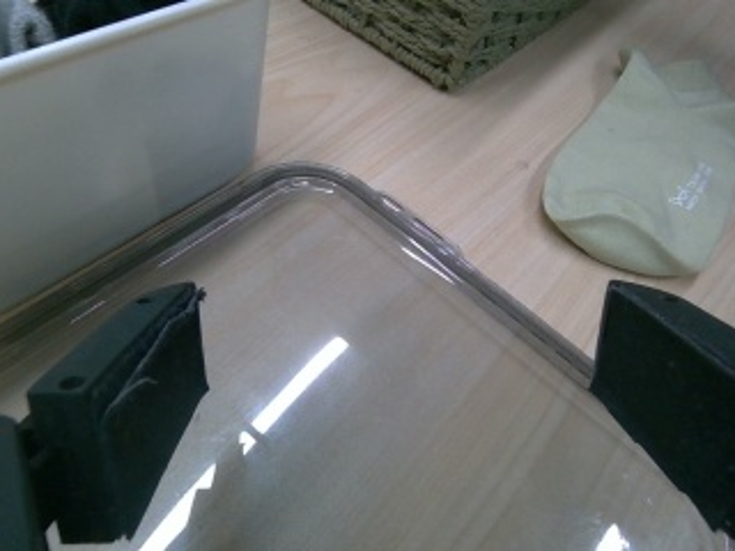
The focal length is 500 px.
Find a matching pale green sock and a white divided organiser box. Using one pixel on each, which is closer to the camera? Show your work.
Matching pale green sock: at (644, 175), depth ≈ 23.3 cm
White divided organiser box: at (42, 152), depth ≈ 11.5 cm
Depths: 11.5 < 23.3
Closer to the camera: white divided organiser box
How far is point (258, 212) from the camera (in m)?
0.184
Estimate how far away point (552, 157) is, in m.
0.232
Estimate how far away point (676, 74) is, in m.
0.292
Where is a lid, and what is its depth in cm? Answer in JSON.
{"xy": [400, 430], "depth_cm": 14.6}
